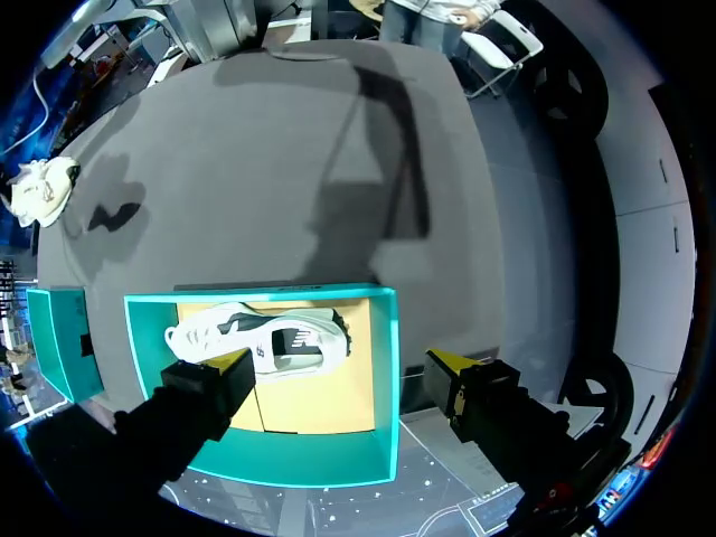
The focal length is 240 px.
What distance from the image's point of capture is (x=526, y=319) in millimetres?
1255

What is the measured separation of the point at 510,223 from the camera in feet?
4.136

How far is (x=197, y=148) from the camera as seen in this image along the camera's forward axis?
1.205ft

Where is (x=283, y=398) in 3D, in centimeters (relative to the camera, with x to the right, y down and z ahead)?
(-11.9, 23.4, 36.5)

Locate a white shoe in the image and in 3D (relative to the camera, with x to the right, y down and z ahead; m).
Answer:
(263,341), at (-0.106, 0.090, 0.266)

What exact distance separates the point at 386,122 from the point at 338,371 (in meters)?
0.472

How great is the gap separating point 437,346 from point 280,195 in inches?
15.24

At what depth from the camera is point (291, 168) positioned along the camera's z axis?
0.382 metres

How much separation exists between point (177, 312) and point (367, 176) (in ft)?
1.420

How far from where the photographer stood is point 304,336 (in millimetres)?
331

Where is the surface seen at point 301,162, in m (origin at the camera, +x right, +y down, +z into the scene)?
(-0.086, -0.185, 0.384)

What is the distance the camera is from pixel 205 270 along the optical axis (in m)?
0.365

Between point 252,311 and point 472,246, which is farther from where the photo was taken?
point 472,246

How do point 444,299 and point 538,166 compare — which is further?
point 538,166

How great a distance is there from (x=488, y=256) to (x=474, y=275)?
5.1 cm

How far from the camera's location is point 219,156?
1.219 ft

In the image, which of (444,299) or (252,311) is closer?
(252,311)

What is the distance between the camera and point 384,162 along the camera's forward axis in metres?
0.397
